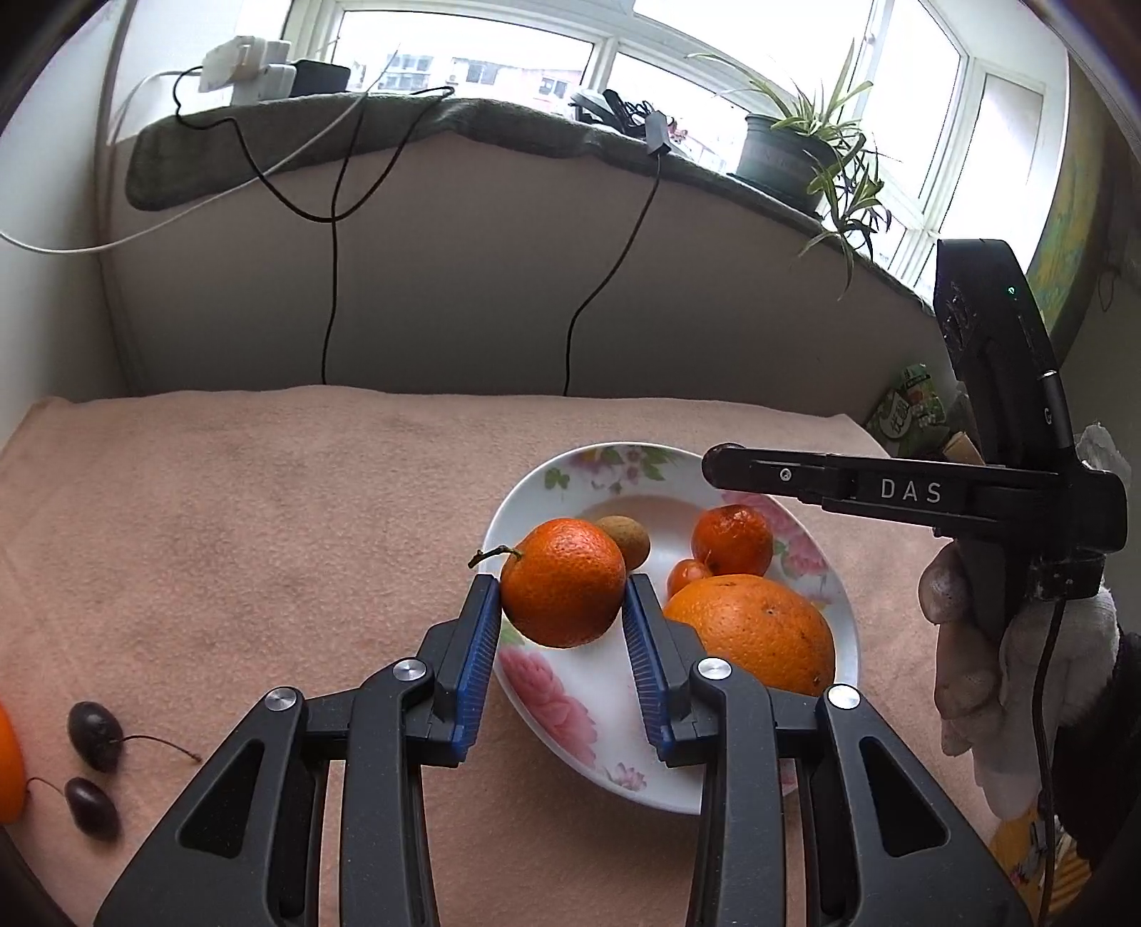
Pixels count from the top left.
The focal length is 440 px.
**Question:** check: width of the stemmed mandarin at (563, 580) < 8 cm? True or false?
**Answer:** true

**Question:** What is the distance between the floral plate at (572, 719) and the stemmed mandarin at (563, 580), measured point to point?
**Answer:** 5.6 cm

